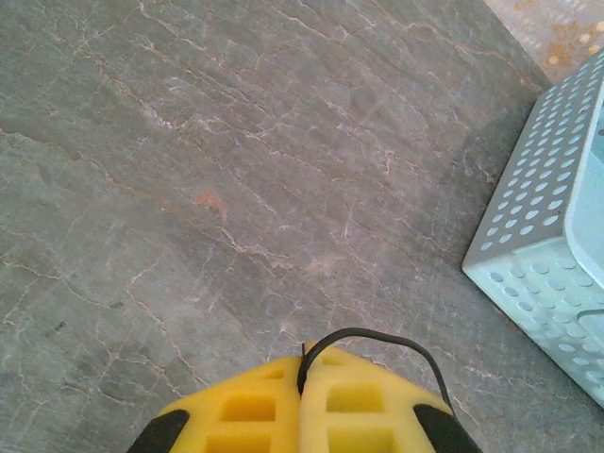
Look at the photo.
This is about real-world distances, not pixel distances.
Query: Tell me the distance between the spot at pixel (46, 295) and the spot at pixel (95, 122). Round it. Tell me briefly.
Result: About 4 inches.
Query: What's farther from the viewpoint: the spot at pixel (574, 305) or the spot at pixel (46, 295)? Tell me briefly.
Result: It's the spot at pixel (574, 305).
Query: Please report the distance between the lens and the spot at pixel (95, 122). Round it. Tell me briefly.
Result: Looks like 8 inches.
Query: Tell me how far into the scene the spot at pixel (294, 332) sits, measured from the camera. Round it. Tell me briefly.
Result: It's about 8 inches away.
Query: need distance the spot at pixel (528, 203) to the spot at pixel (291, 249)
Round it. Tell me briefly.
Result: approx 7 inches
